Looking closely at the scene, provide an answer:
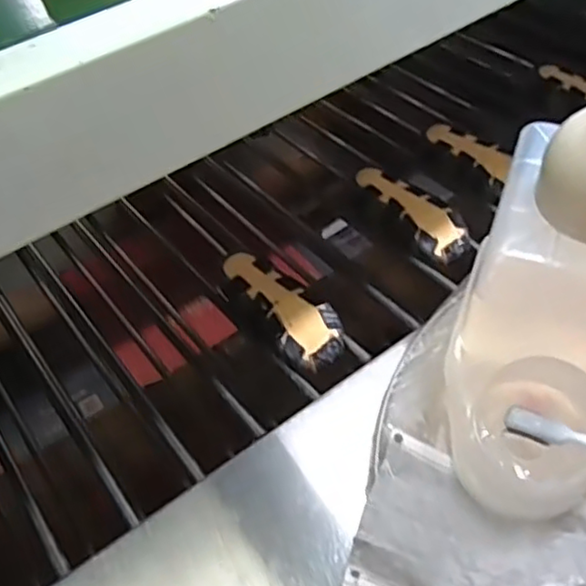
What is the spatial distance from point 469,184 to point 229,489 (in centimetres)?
64.2

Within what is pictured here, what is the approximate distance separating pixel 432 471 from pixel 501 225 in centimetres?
19.6

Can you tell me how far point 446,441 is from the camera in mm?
524

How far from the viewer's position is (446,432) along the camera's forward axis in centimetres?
52.8

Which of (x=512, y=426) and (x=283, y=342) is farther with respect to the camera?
(x=283, y=342)

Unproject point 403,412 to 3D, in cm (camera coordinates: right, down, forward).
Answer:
(9.1, 9.8, 53.5)

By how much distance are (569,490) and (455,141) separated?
1.537 feet

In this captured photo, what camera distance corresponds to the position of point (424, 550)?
0.45 metres

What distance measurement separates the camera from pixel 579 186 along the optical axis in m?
0.41

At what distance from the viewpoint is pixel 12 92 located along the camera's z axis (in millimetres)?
279

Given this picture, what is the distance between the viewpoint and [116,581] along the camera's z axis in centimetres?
48.1

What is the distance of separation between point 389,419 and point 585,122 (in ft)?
0.86

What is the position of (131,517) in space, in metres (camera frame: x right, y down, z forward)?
(-0.139, 0.193, 0.553)

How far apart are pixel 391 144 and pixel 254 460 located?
1.940 feet

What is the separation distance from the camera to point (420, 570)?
43.7cm

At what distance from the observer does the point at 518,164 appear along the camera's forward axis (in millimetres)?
484

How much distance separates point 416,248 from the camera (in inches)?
27.75

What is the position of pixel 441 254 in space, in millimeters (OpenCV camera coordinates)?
(159, -40, 696)

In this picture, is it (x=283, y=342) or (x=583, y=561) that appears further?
(x=283, y=342)

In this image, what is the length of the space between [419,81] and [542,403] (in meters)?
0.52
